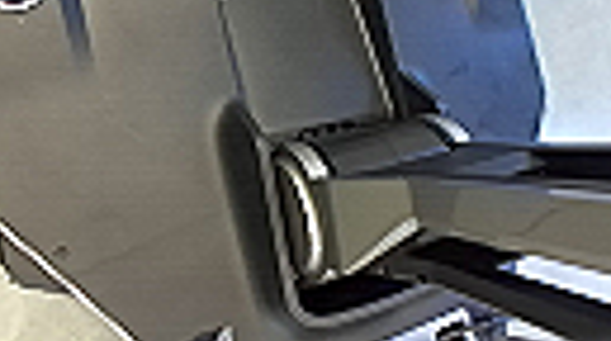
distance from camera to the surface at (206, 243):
39 centimetres
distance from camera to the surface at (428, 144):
40 centimetres
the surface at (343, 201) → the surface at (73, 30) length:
28 centimetres
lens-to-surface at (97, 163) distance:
37 centimetres
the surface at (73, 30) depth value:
36 centimetres
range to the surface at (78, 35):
37 centimetres
